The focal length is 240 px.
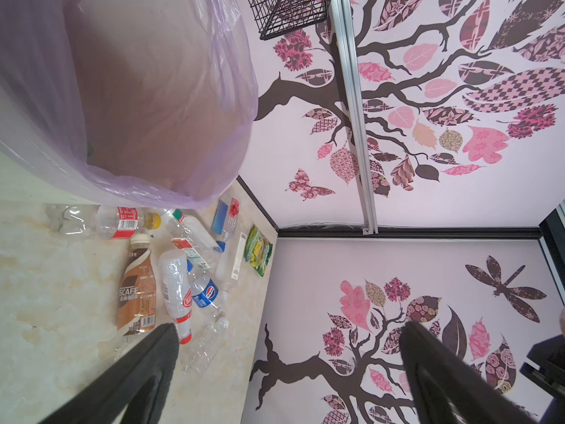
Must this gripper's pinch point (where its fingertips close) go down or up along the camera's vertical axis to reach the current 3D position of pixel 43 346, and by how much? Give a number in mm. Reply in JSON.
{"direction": "down", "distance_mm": 131}

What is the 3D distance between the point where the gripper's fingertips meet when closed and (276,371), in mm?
936

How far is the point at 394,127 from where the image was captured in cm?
58.3

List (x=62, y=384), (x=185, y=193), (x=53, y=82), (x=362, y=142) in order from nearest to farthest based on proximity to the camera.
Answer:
1. (x=53, y=82)
2. (x=185, y=193)
3. (x=62, y=384)
4. (x=362, y=142)

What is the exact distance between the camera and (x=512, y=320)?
720mm

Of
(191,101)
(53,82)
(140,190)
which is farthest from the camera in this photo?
(191,101)

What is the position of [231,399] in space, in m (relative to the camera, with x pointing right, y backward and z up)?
(-0.155, -0.744, -0.531)

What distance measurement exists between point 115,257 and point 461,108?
2.497ft

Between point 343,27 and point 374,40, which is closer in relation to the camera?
point 343,27

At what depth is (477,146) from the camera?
57.2 cm

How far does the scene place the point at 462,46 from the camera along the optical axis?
40.9 cm

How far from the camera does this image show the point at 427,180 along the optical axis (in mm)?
709

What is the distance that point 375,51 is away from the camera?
449 millimetres

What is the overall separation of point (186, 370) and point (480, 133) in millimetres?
876

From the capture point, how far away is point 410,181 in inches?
28.70

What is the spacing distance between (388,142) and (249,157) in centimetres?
42.9

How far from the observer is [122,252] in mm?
458

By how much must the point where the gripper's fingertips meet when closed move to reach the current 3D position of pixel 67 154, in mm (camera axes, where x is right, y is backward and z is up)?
(-115, -30, 75)

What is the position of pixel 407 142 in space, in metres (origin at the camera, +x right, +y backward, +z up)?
(0.329, -0.609, 0.173)

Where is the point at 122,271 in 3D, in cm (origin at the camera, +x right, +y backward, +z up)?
(-30.0, -45.7, -10.3)

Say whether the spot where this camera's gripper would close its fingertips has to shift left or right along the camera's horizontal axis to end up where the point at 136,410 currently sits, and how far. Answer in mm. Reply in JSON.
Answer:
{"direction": "left", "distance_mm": 49}

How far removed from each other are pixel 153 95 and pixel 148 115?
31 millimetres

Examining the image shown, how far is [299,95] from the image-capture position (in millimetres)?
569

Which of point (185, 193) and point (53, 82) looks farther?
point (185, 193)

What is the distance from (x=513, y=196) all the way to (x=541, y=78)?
38.8 cm

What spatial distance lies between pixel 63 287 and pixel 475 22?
2.540ft

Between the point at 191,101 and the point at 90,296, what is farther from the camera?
the point at 90,296
